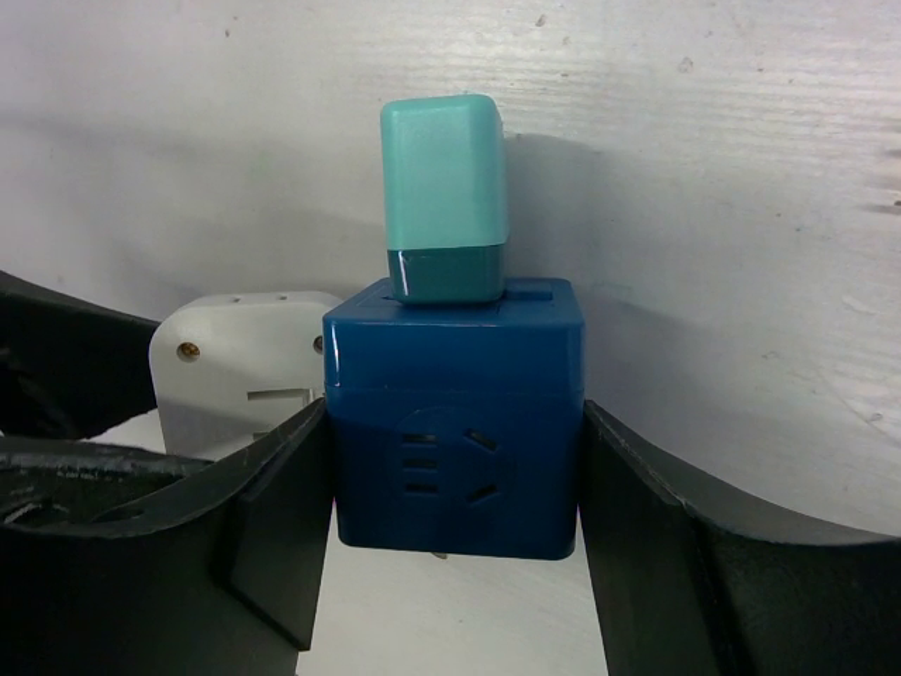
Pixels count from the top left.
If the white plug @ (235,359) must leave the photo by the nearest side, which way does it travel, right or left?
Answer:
left
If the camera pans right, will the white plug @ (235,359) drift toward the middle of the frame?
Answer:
no
